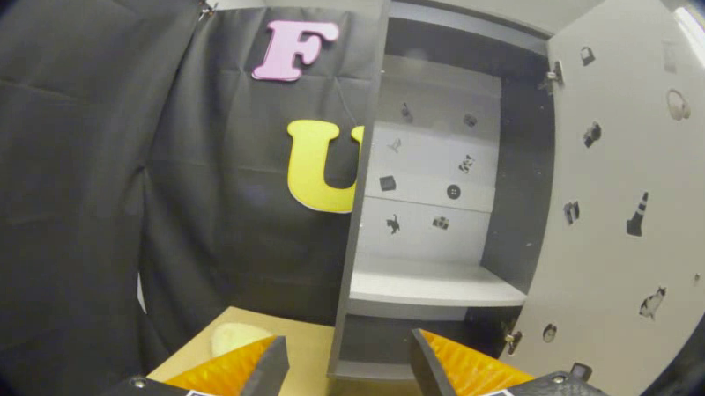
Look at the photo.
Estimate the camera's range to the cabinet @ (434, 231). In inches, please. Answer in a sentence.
In this image, the depth of the cabinet @ (434, 231) is roughly 30.7in.

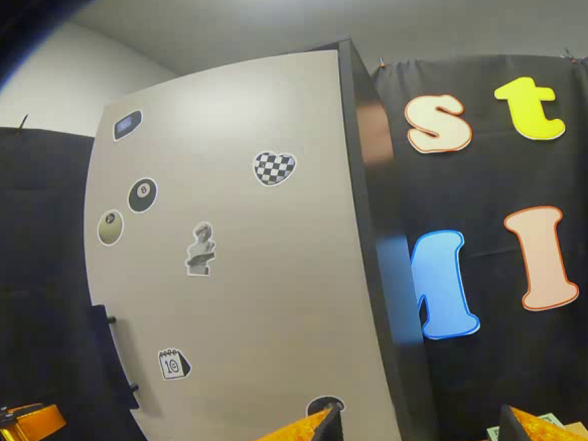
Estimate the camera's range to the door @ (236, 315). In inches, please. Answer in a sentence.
In this image, the depth of the door @ (236, 315) is roughly 13.4in.

